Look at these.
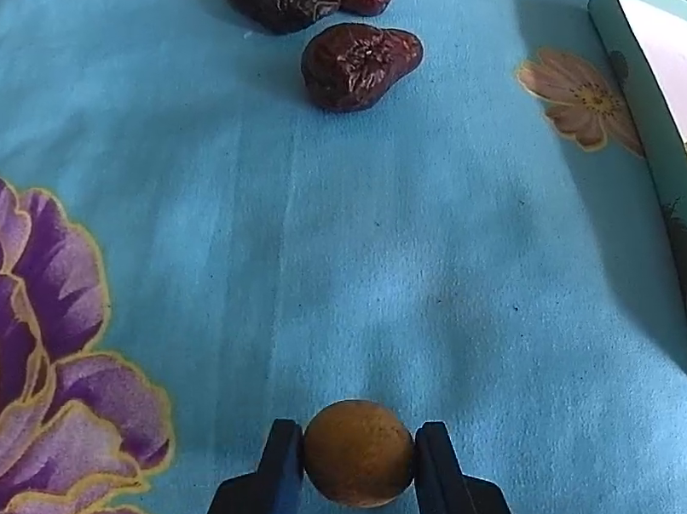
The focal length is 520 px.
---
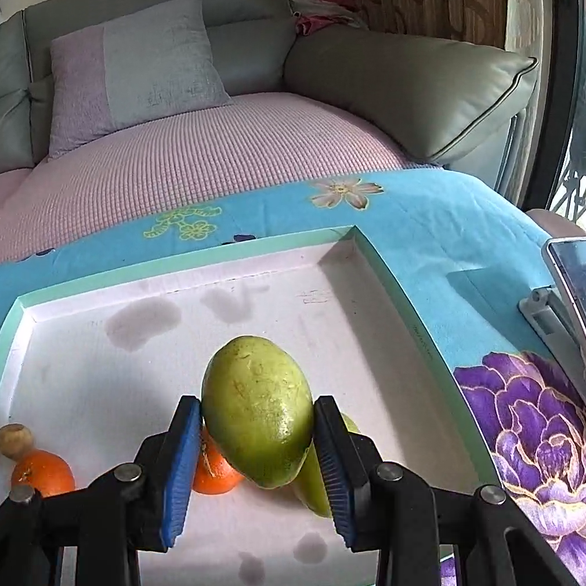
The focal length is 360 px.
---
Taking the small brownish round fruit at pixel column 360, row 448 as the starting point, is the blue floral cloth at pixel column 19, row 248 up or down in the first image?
up
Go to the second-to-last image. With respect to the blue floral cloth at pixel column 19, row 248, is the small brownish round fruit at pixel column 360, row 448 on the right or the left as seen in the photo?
right
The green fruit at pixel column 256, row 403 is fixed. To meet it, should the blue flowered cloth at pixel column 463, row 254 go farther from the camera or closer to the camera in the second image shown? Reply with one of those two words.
closer
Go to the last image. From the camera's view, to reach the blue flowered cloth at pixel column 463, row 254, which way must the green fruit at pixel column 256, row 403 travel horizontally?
right
